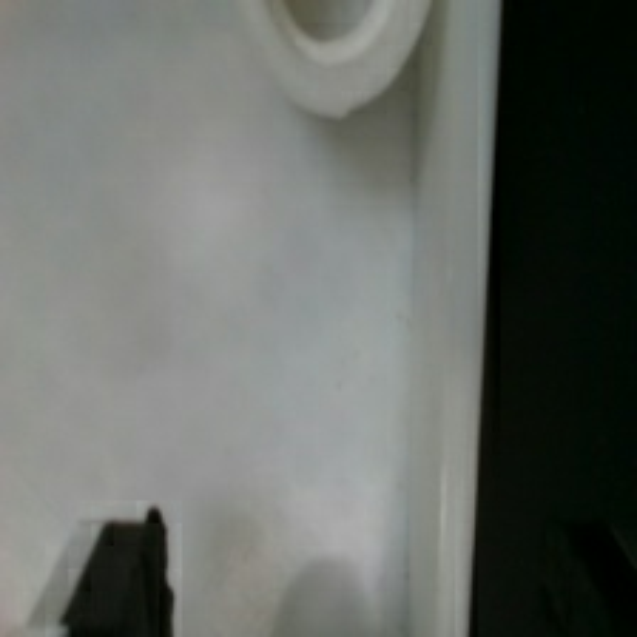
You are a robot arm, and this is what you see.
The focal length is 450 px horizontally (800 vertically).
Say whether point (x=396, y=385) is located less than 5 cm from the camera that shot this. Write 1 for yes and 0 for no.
0
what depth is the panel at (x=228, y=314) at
10.8 cm
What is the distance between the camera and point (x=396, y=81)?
9.8 cm
